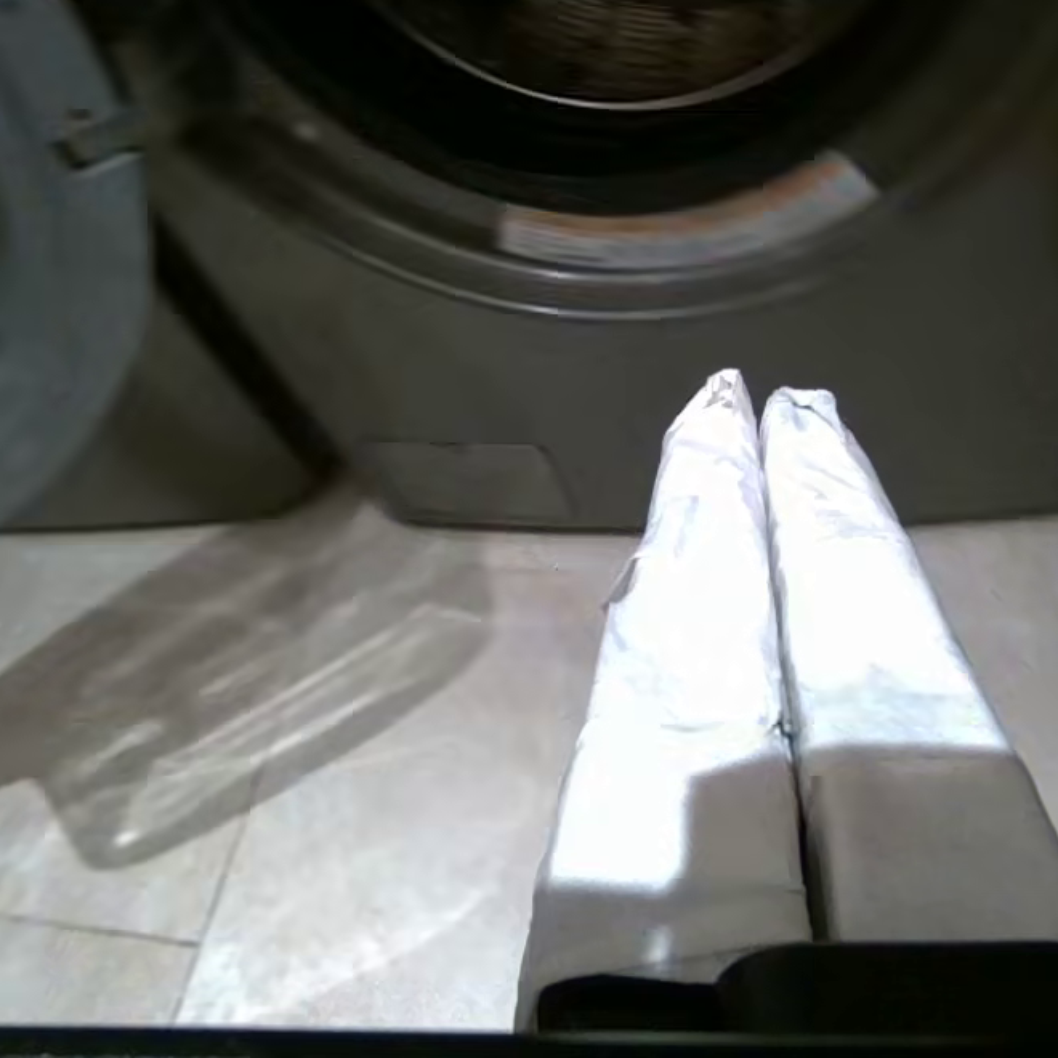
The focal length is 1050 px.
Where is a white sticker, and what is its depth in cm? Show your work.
Pixel: (720, 230)
Endpoints: (508, 252), (876, 189)
Apparent span = √((876 - 508)² + (252 - 189)²) = 373 px
Physical span ≈ 24.2 cm
Distance from the camera = focal length × physical span / apparent span = 1050 × 24.2 / 373 = 68.1 cm
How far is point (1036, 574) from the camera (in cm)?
85.2
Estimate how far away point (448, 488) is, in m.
0.918
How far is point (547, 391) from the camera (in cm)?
77.7
